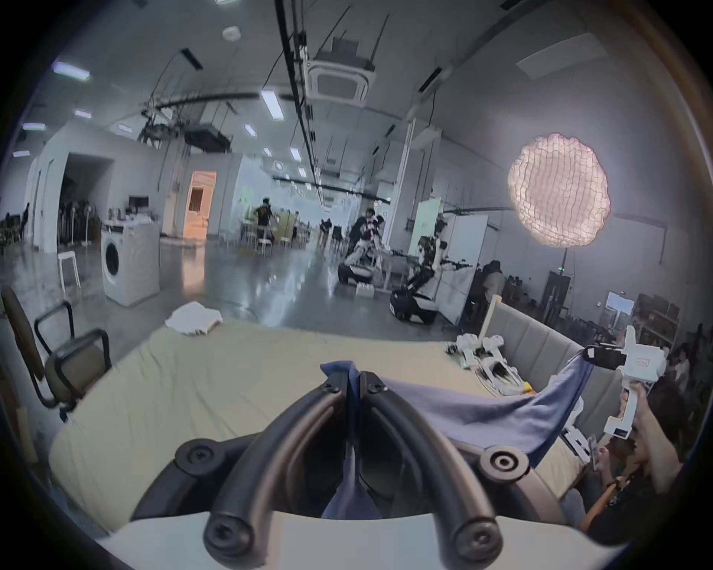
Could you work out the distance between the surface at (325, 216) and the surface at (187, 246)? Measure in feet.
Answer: Best guess: 15.1 ft.
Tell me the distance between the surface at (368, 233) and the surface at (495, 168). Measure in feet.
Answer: Straight line: 20.3 ft.
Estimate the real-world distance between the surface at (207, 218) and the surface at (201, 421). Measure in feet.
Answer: About 23.8 ft, straight-line.
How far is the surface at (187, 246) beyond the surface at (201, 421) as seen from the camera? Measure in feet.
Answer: Looks like 13.1 ft.
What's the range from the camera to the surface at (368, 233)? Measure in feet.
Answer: About 13.8 ft.
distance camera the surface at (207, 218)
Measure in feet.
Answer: Roughly 18.2 ft.
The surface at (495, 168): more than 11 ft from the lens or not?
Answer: Yes
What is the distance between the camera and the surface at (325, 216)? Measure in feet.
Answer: About 23.3 ft.
